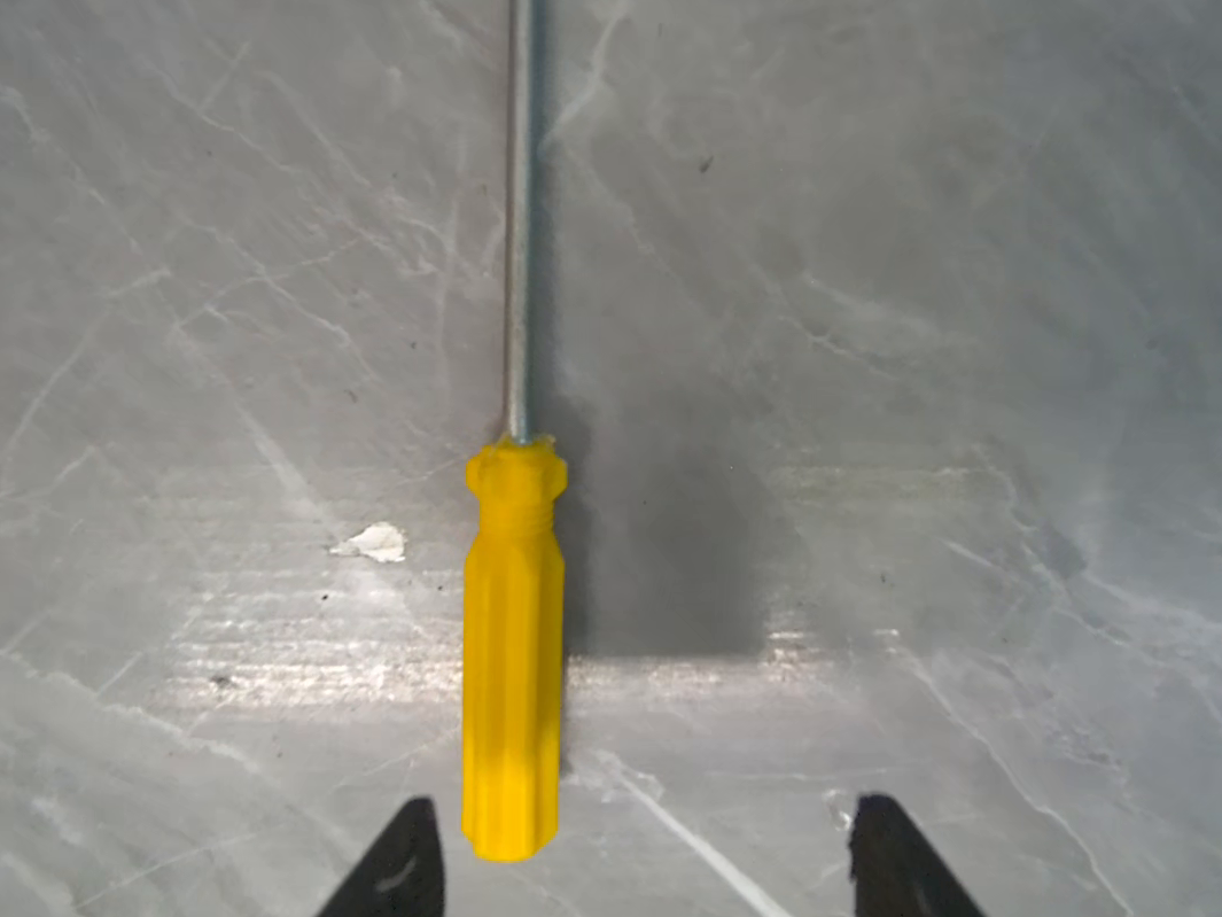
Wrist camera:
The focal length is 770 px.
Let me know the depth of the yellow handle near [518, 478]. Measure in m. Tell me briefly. The depth of the yellow handle near [518, 478] is 0.131 meters.
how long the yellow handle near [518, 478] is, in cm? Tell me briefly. The span of the yellow handle near [518, 478] along its longest direction is 6.8 centimeters.
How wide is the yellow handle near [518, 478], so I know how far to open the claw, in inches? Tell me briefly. In reality, the yellow handle near [518, 478] is 0.7 inches wide.
